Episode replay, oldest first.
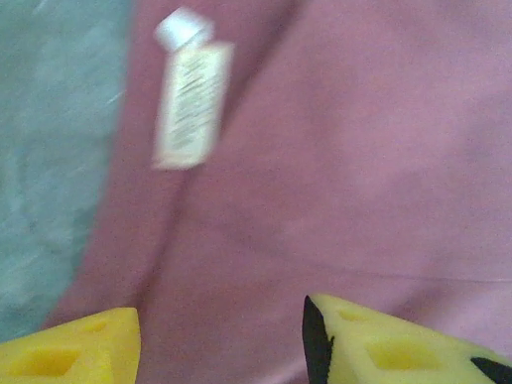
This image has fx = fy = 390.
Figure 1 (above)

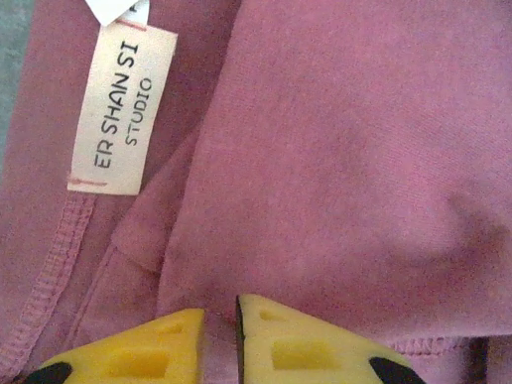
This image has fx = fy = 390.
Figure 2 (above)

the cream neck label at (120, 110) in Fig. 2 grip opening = 1.7 cm
